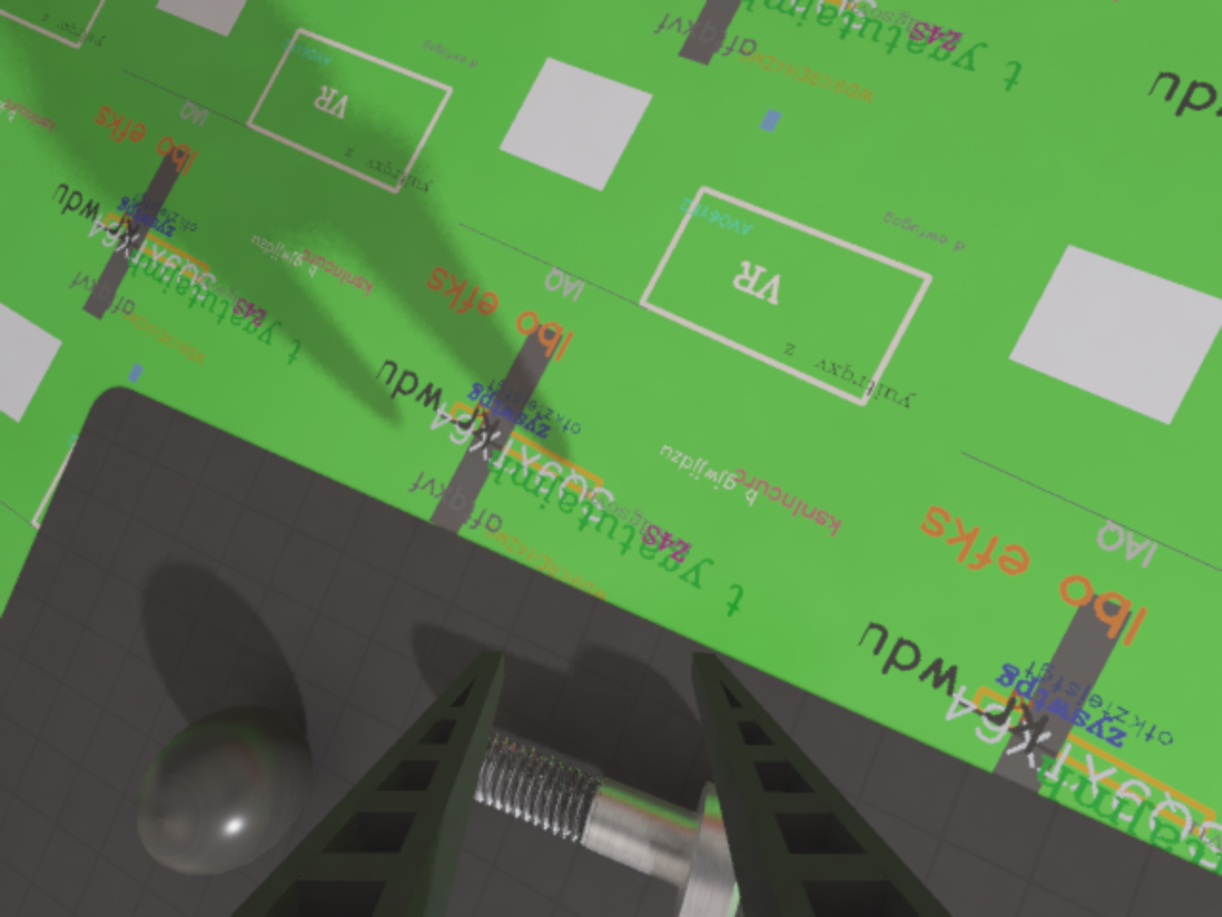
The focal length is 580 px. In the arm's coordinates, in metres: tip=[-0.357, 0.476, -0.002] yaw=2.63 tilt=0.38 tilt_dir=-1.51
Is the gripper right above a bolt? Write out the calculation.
Bolt: at (619, 824)
Spot straight below the gripper: (630, 628)
Error right in the picture ≈ 0.002 m
Error up in the picture ≈ -0.040 m
Picture right, in the arm's axes = (cos(yaw), sin(yaw)) = (cos(2.63), sin(2.63)) = (-0.872, 0.490)
Picture up, in the arm's axes = (-sin(yaw), cos(yaw)) = (-0.490, -0.872)
Move = error right · picture right + error up · picture up = 0.002 · (-0.872, 0.490) + (-0.040) · (-0.490, -0.872) = (0.018, 0.036) m
Goal = tip + move = (-0.357, 0.476) + (0.018, 0.036) = (-0.339, 0.512) m
Length of the move = √(0.018² + 0.036²) = 0.040 m
Lined up (within 0.02 m)? 0.040 ≥ 0.02, so no
